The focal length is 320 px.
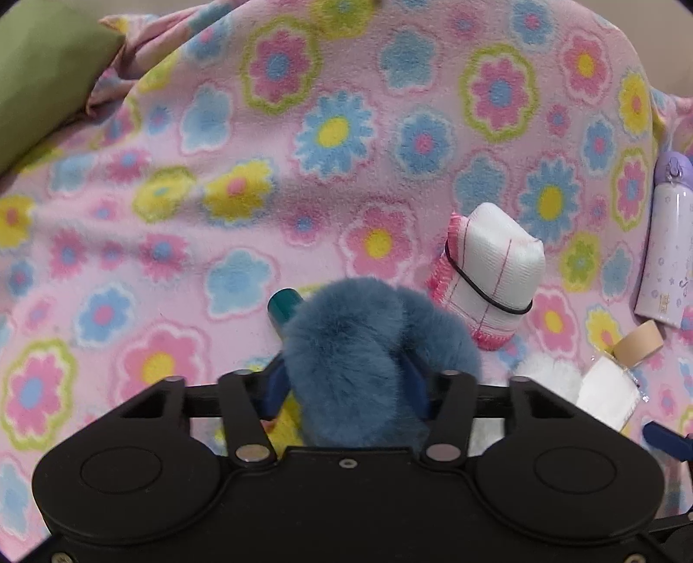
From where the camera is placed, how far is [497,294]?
178 mm

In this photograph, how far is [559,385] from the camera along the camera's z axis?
156 mm

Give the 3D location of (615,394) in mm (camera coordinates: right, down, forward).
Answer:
(178, 75, 151)

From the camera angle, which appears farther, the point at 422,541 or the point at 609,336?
the point at 609,336

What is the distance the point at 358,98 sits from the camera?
0.720ft

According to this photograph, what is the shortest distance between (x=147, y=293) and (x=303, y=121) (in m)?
0.174

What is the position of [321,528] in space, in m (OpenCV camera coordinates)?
(-0.005, 0.040, 0.041)

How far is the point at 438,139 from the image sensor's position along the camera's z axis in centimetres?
21.9

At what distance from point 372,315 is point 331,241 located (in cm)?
13.1

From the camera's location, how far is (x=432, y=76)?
20.4 centimetres

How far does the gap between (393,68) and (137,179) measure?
22.6 cm

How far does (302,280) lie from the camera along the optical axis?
22.2cm

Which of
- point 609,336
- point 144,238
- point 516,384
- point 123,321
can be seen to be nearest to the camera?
point 516,384

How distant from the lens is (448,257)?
0.684 ft

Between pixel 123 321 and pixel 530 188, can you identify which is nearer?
pixel 123 321

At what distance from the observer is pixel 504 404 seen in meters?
0.087

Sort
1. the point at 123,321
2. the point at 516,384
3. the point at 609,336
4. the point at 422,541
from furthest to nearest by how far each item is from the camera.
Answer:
the point at 609,336 > the point at 123,321 > the point at 516,384 > the point at 422,541

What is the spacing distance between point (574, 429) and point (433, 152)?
0.695 ft

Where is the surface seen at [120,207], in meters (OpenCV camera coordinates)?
(-0.185, -0.061, 0.206)

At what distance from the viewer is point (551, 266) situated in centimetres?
24.7

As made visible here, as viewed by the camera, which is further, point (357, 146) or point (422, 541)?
point (357, 146)

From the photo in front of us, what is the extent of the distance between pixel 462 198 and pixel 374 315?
157 millimetres

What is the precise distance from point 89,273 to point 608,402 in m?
0.373
